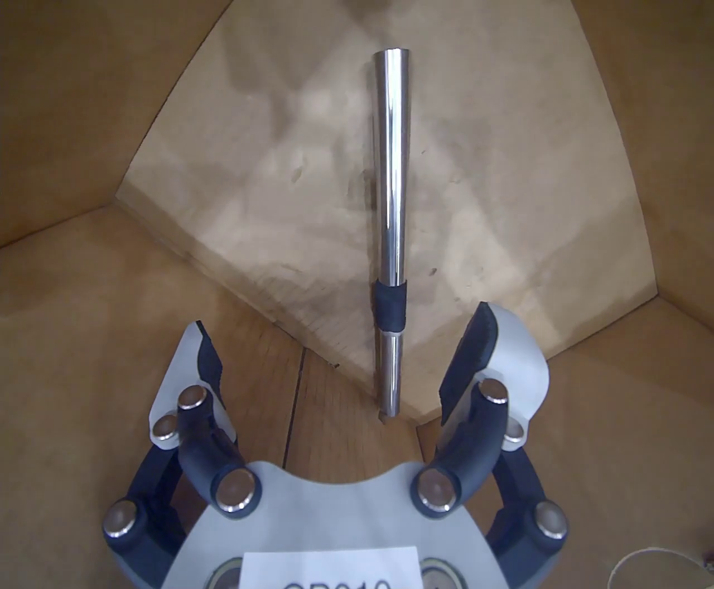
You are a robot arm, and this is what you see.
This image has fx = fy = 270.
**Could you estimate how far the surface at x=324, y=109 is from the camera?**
~4.8 inches

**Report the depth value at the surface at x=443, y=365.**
~8.6 inches

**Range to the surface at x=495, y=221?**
~6.1 inches

